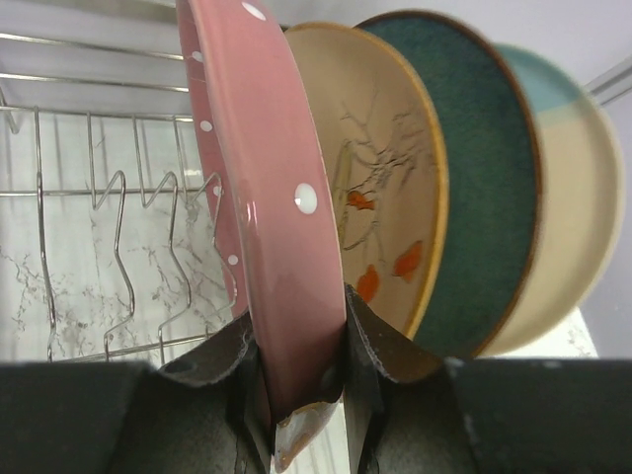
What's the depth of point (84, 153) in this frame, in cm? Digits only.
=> 28.6
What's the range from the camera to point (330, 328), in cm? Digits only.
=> 10.2
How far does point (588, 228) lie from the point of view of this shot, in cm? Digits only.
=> 20.1
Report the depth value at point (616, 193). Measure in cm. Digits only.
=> 19.3
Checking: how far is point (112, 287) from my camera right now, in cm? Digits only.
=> 26.8
